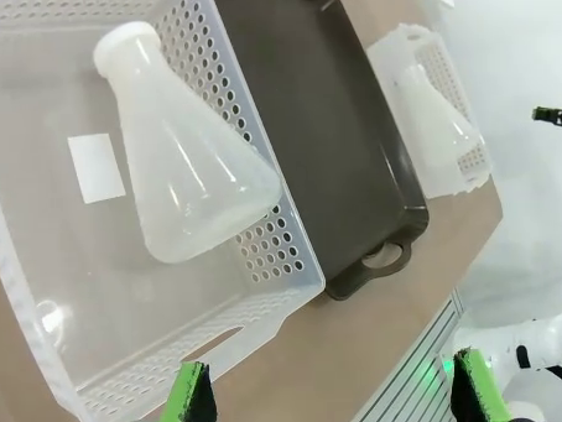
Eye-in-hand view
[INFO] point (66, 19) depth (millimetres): 308
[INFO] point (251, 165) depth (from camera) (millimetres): 298
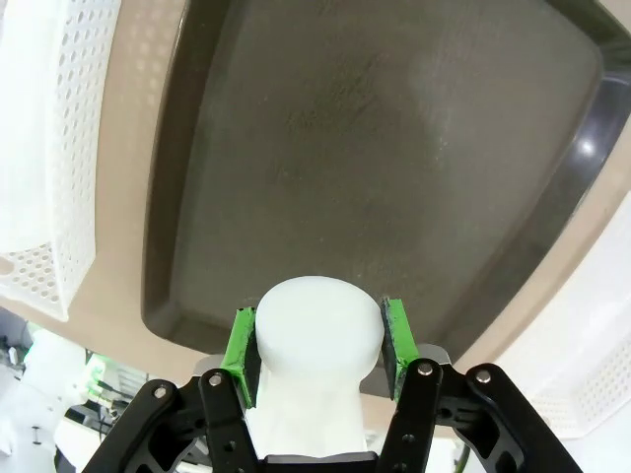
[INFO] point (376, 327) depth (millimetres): 133
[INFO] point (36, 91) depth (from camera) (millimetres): 160
